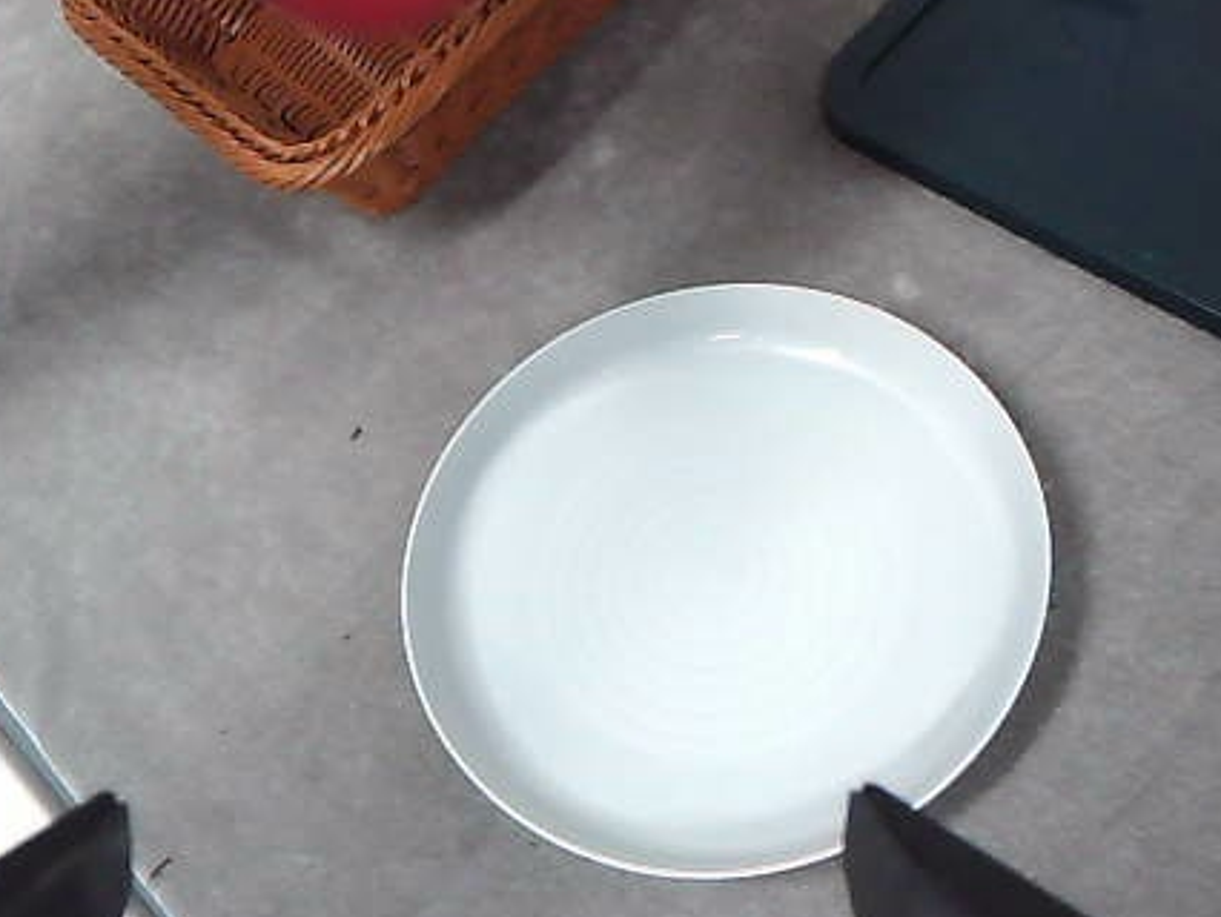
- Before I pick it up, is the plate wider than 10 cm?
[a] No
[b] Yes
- [b] Yes
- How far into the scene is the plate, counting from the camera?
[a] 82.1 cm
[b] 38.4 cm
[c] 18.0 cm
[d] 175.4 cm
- [b] 38.4 cm
